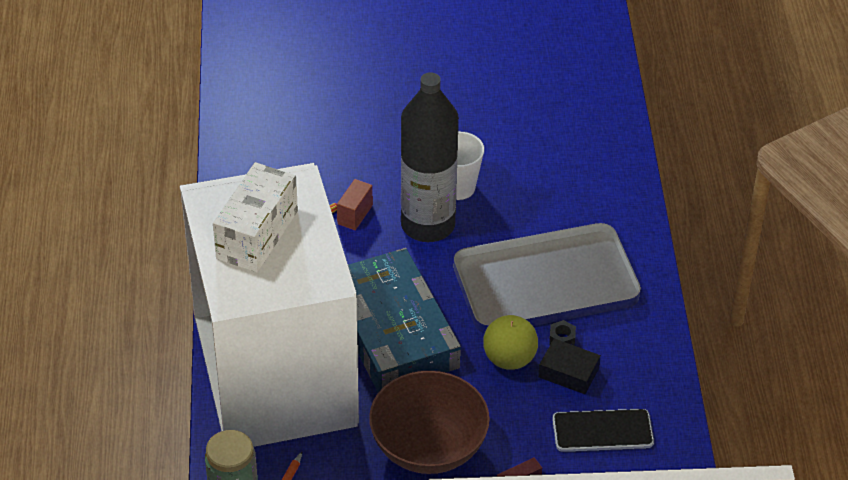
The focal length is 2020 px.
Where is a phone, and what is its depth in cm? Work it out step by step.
Position in the image: (602, 430)
Edge pixels: (554, 432), (651, 428)
Span in the image = √((651 - 554)² + (432 - 428)²) = 97 px
Real span ≈ 14.3 cm
Distance = focal length · real span / span in the image = 2020 · 14.3 / 97 = 297.8 cm
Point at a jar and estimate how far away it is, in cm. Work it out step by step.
Position in the image: (230, 457)
Edge pixels: (205, 455), (255, 455)
Span in the image = 255 - 205 = 50 px
Real span ≈ 6.9 cm
Distance = focal length · real span / span in the image = 2020 · 6.9 / 50 = 278.8 cm
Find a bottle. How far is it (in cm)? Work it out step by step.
Position in the image: (429, 163)
Edge pixels: (401, 157), (457, 157)
Span in the image = 457 - 401 = 56 px
Real span ≈ 8.6 cm
Distance = focal length · real span / span in the image = 2020 · 8.6 / 56 = 310.2 cm
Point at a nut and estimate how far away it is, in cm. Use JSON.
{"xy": [563, 329], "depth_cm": 308.3}
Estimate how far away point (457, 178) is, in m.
3.24
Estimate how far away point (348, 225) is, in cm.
323.1
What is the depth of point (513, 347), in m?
2.99
